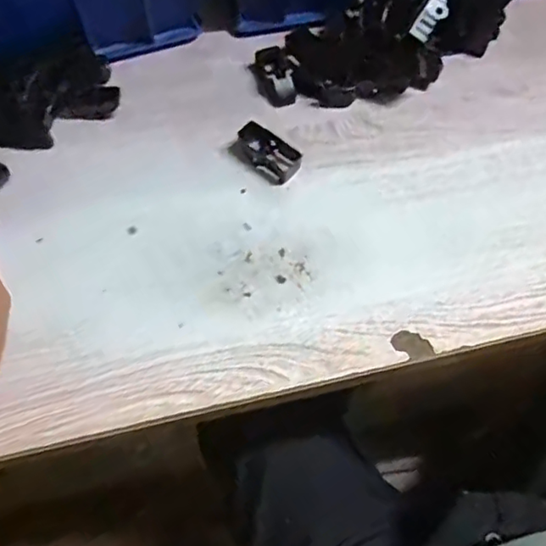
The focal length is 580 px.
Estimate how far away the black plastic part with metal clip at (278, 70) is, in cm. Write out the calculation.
Opposite edges: (266, 47), (280, 106)
True span ≈ 4.9 cm
Span in the image = √((280 − 266)² + (106 − 47)²) = 61 px
Depth = focal length × true span ÷ span in the image = 580 × 4.9 ÷ 61 = 46.6 cm
